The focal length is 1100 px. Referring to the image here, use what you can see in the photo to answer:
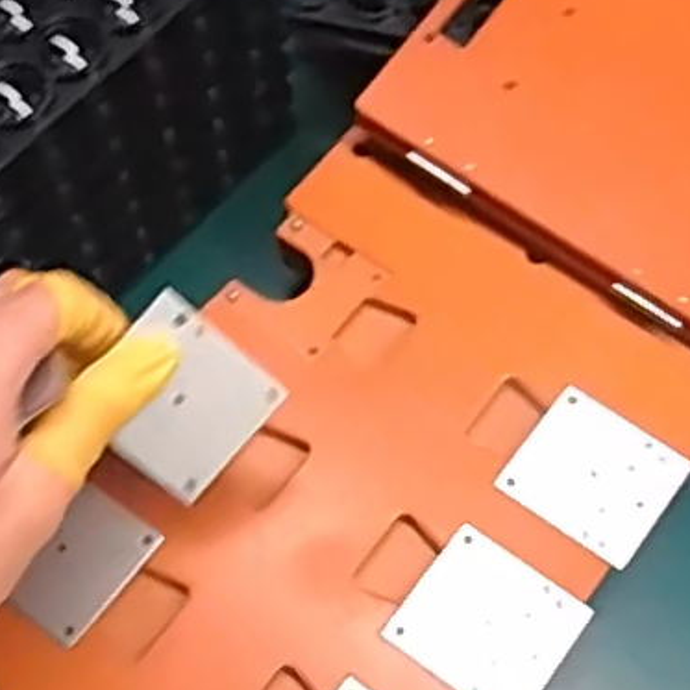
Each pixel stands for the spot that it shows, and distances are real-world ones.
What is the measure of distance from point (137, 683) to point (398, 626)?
0.08 meters

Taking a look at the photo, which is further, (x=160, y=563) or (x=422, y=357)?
(x=422, y=357)

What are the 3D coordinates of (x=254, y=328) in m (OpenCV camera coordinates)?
(-0.031, -0.005, 0.375)

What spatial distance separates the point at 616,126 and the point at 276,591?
7.75 inches

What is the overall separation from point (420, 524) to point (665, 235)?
127 mm

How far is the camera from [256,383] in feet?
1.04

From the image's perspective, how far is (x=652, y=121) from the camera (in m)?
0.39

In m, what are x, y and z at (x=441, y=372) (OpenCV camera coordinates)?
(0.032, 0.010, 0.369)

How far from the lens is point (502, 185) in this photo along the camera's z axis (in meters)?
0.38

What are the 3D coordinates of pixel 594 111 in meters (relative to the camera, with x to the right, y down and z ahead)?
(0.086, -0.080, 0.390)

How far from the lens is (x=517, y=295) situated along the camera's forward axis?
0.38m

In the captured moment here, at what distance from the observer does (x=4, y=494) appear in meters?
0.27

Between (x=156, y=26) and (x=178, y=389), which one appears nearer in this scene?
(x=178, y=389)

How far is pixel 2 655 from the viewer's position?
32.2 cm

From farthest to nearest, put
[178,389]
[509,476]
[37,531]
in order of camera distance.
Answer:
[509,476] → [178,389] → [37,531]

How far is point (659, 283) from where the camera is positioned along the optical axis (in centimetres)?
36.4

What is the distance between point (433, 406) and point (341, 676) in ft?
0.31

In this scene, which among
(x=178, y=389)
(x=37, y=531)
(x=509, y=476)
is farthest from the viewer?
(x=509, y=476)

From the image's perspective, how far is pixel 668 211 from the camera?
37.3 centimetres

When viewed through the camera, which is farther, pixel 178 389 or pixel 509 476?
pixel 509 476

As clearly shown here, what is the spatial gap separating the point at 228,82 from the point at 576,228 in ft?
0.44

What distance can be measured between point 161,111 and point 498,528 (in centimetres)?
17.8

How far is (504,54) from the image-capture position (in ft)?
1.31
